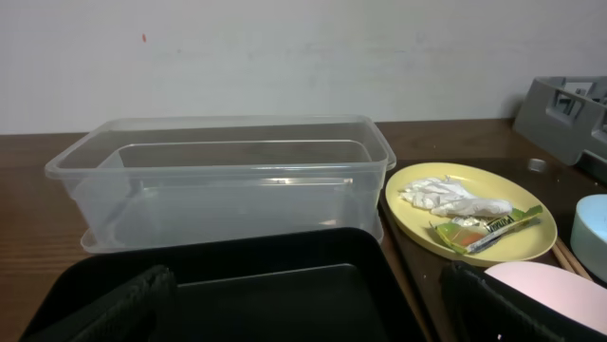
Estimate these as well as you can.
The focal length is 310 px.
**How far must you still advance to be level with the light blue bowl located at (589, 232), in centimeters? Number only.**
16.3

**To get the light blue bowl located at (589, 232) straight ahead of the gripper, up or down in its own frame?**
down

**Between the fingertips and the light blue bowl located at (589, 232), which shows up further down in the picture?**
the fingertips

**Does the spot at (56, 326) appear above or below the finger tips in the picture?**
below

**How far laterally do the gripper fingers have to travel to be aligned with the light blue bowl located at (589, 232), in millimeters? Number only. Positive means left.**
-268

